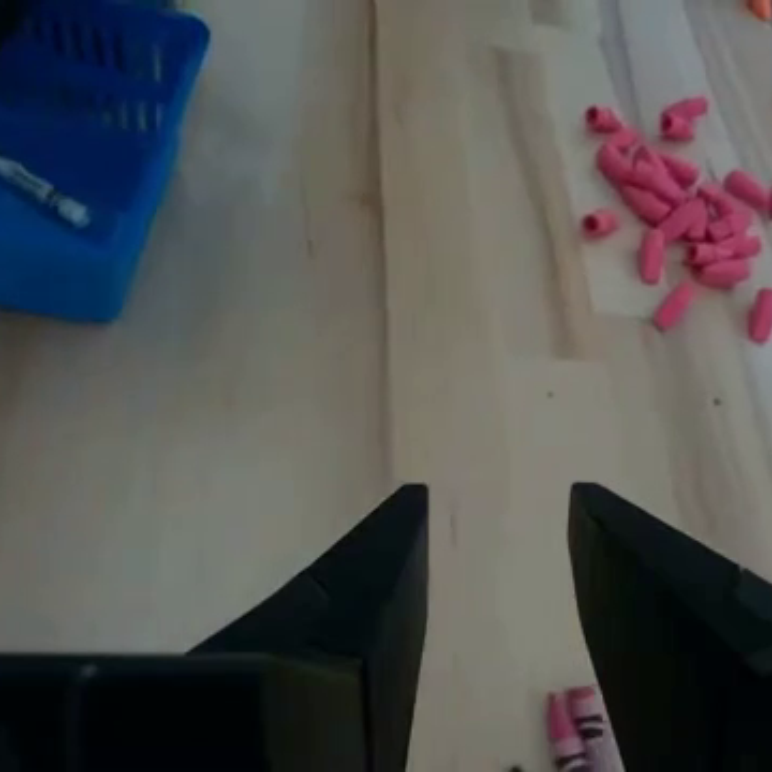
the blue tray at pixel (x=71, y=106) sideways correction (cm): 15.6 to the left
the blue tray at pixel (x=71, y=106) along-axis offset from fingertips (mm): 198
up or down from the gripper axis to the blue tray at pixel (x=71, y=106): up
